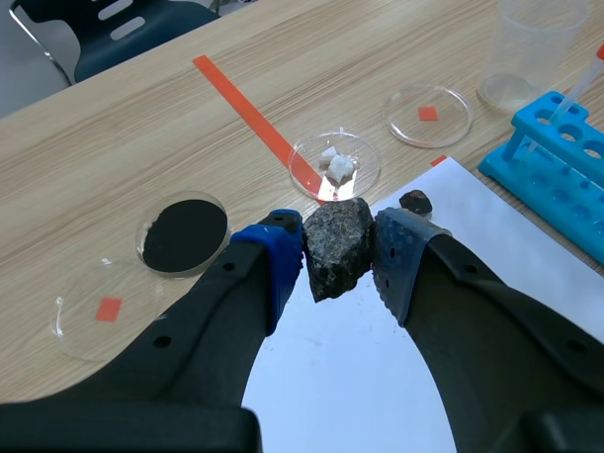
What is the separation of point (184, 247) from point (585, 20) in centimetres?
41.3

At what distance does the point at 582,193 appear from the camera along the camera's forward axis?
340 mm

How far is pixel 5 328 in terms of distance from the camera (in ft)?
1.095

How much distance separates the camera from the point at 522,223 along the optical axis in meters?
0.341

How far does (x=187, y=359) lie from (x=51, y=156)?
1.529 feet

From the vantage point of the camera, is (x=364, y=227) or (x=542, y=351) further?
(x=364, y=227)

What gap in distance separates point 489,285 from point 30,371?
360 mm

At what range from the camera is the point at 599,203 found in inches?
13.11

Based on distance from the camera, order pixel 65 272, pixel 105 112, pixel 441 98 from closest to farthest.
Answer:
pixel 65 272, pixel 441 98, pixel 105 112

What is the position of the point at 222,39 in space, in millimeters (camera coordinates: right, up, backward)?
(-109, 258, -536)

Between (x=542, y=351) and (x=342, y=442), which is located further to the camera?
(x=342, y=442)

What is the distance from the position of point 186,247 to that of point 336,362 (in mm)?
168

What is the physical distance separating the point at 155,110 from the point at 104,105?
0.072m

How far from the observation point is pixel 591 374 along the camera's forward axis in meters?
0.065

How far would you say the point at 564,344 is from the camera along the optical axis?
0.235 ft

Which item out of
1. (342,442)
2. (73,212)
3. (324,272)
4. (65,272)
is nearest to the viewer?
(324,272)

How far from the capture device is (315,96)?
45.4 centimetres

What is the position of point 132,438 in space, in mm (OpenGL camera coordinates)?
(-22, -27, -49)

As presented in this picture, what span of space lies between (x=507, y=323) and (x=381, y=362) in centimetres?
22.4

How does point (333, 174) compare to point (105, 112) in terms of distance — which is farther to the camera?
point (105, 112)

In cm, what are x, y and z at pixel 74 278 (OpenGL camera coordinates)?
(-20.9, -4.8, -35.5)

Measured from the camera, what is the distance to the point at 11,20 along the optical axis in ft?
3.844

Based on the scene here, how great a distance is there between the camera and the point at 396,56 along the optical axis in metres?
0.479
